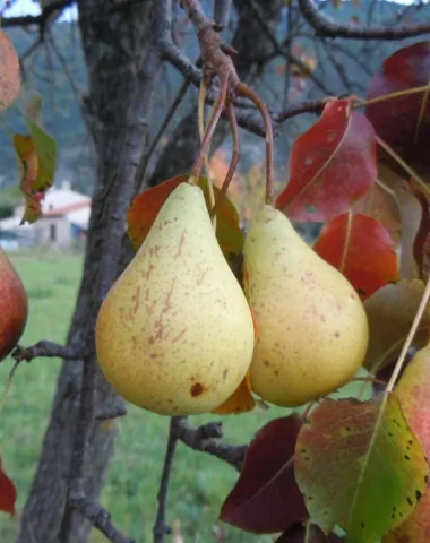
Estimate the distance between the camera and the spot at pixel [350, 358]. Answer in centimetres.
About 43.9 cm.
Estimate the distance between the camera and the leaf with red edge at pixel [329, 165]. Answer in centimetres.
About 48.2 cm.
Estimate the distance between the camera and the pear stem at pixel [268, 135]. Answer in centimetres.
About 43.1 cm.
Estimate the distance between the camera and the second pear at pixel [300, 316]. Answer in centimetres.
About 43.0 cm.
Estimate the distance between the camera and the yellow pear at pixel [175, 317]. Answer in centimetres.
About 39.8 cm.
Estimate the distance between the camera and the spot at pixel [186, 378]. Answer in centimetres.
About 40.0 cm.
Identify the one closer to the camera: the spot at pixel [272, 216] or the leaf at pixel [34, 157].
The spot at pixel [272, 216].
